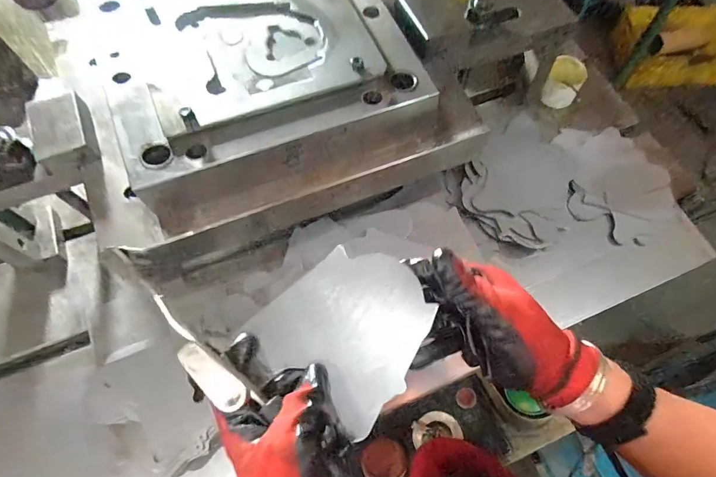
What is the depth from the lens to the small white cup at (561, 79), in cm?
69.6
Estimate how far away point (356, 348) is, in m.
0.326
